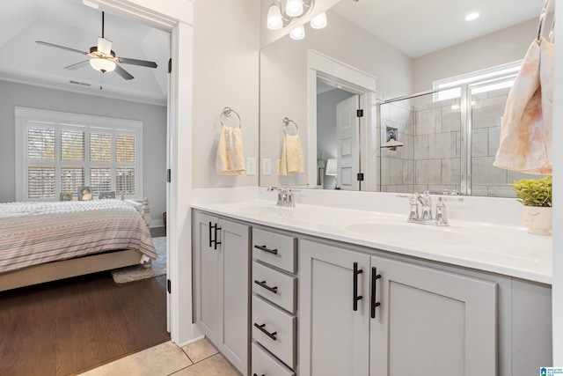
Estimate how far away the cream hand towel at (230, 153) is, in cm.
186.9
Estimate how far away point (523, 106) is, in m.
0.74
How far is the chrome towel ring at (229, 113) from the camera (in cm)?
195.4
